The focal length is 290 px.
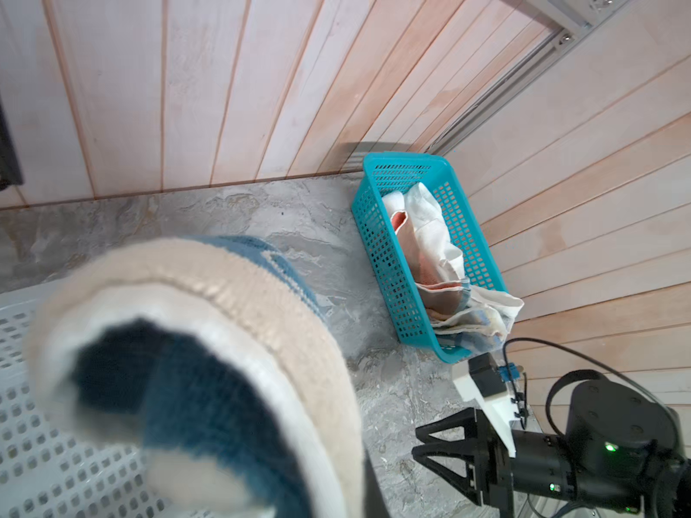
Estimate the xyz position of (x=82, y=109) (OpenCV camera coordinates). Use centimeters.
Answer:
(-24.7, -13.1, 26.3)

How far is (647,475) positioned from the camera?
0.819 ft

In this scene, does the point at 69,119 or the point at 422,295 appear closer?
the point at 69,119

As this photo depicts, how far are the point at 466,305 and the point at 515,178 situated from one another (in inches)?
13.86

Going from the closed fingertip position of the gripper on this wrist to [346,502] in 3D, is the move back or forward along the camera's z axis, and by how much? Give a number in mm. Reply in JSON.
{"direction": "back", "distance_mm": 30}

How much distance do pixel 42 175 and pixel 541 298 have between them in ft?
2.90

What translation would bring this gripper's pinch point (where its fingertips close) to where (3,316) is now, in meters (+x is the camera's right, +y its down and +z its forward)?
(-0.258, -0.012, 0.116)

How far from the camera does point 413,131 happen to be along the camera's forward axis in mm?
636

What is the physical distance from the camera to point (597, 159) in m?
0.56

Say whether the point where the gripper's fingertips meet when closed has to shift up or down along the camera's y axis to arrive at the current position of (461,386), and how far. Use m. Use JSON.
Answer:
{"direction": "down", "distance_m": 0.076}

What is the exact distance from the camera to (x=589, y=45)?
534 millimetres

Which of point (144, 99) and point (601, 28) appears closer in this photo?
point (144, 99)

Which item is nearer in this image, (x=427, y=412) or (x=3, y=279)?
(x=3, y=279)

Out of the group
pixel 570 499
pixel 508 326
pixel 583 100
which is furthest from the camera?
pixel 583 100

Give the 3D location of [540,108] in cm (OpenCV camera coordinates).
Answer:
(38.5, -28.0, 60.4)

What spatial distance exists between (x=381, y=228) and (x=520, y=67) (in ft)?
1.38

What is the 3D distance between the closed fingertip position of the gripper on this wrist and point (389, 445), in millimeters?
434

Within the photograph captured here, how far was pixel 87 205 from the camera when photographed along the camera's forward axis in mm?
344

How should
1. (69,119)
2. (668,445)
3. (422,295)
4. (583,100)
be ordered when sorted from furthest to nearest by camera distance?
(583,100)
(422,295)
(69,119)
(668,445)

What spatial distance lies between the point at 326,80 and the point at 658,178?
574 millimetres

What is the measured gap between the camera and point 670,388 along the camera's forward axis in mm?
570

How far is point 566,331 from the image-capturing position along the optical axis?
2.193 feet

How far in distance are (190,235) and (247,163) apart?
13.6 cm

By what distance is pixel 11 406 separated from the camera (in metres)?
0.25

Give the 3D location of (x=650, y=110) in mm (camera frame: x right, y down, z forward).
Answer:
(497, -226, 506)

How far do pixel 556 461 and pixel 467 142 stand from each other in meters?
0.62

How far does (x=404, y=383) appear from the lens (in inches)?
20.16
